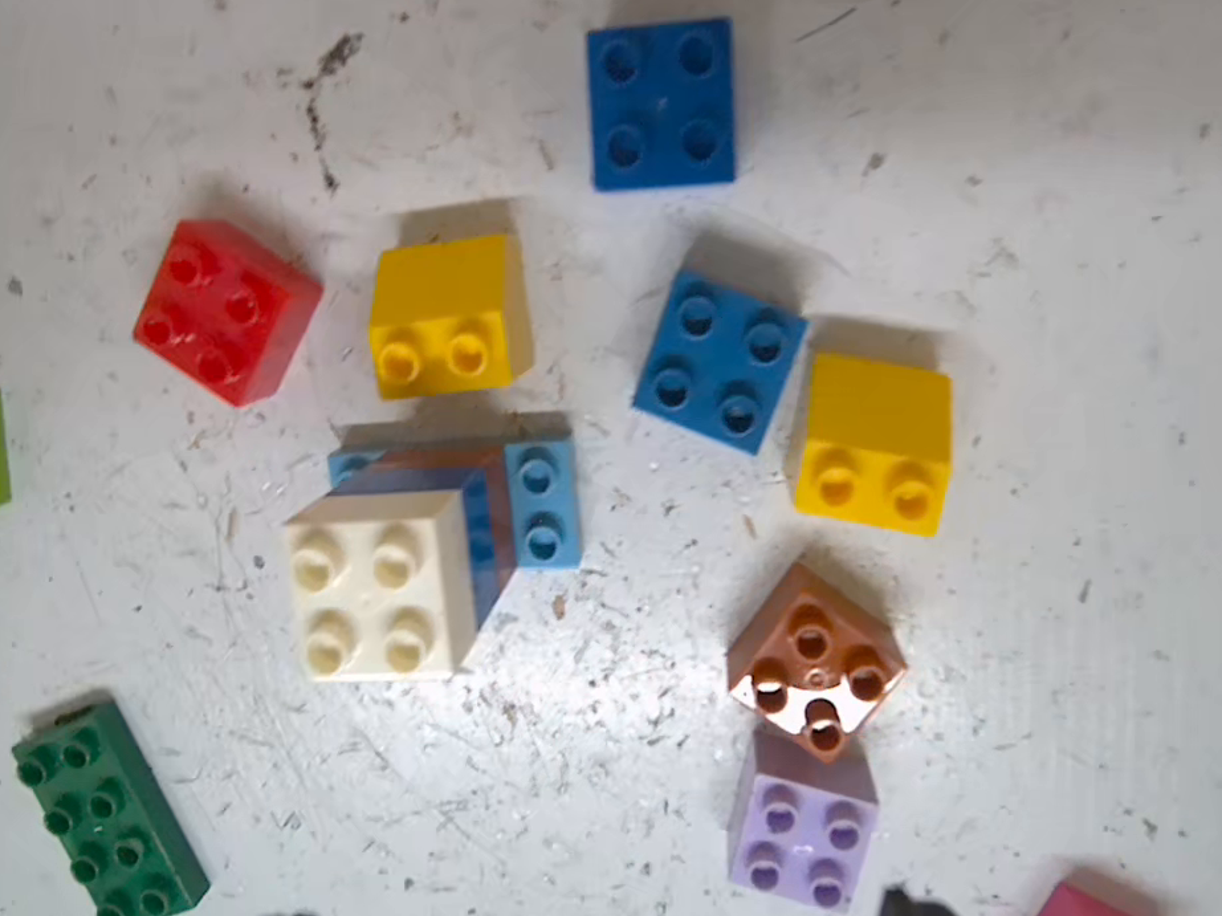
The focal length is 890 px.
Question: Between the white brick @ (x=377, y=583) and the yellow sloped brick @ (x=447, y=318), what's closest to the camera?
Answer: the white brick

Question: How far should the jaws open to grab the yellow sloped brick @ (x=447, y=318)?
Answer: 3 cm

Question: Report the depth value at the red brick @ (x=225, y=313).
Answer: 21 cm

